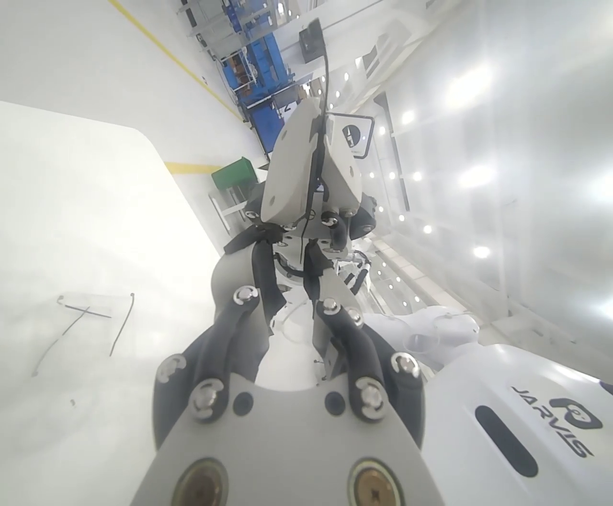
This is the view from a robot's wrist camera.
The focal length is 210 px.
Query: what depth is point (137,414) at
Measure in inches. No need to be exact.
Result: 13
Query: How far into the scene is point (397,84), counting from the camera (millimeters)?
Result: 5149
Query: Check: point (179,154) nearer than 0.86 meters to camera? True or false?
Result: False.
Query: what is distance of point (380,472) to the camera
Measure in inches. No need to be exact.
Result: 2
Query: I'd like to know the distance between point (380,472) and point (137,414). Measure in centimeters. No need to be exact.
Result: 44
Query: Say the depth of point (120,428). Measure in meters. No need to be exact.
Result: 0.31
